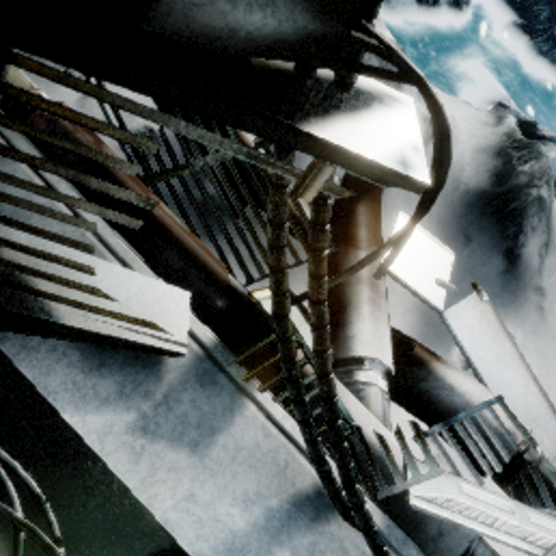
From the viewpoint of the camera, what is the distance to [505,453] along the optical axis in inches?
99.2

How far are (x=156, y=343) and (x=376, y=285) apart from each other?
1118 mm

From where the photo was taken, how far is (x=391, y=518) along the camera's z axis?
2123 millimetres

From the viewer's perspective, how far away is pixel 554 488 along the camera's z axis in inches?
102

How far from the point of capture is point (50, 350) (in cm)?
186

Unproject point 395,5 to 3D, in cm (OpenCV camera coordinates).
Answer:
(113, -261, 782)

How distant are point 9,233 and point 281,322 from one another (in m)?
0.79

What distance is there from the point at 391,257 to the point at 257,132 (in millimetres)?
602

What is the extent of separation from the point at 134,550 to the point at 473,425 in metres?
1.46

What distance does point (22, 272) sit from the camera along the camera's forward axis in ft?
5.73

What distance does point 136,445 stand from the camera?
1.79 meters

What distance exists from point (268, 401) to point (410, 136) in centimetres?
90

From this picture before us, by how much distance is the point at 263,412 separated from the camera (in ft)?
6.83

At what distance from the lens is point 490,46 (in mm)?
8885

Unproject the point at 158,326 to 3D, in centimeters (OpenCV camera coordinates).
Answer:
(-34, 15, 192)

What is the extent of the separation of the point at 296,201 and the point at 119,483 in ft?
4.82

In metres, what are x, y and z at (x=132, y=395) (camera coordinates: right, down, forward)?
(-0.41, 0.34, 1.89)

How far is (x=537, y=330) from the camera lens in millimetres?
3881
